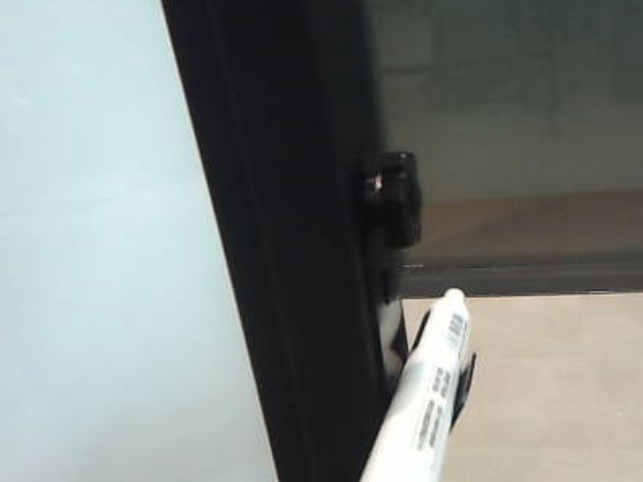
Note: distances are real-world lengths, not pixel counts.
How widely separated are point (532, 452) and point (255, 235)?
53.31 inches

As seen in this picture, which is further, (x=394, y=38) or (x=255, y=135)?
(x=394, y=38)

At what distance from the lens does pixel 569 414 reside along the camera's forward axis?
4.823ft

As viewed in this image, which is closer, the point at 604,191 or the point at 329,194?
the point at 329,194

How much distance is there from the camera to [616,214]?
181.6cm

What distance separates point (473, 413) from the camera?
152.9 centimetres

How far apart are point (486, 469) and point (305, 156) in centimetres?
132.7

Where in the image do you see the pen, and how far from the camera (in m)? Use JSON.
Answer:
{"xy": [410, 445], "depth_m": 0.148}

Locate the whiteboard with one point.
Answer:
(28, 277)

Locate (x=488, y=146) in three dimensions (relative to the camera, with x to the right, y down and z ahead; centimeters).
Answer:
(41.7, -23.8, 182.0)

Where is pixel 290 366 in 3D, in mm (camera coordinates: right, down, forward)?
(-7, 30, 178)

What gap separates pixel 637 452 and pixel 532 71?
2.937 ft

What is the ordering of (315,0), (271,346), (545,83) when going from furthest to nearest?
1. (545,83)
2. (271,346)
3. (315,0)

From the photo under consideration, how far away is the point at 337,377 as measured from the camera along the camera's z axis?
0.176m

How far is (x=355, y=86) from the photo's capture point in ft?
0.522

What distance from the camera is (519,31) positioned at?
169.5 centimetres

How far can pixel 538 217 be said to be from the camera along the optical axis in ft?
6.115

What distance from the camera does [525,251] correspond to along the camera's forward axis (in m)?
1.908

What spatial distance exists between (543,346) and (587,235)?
34.0 cm
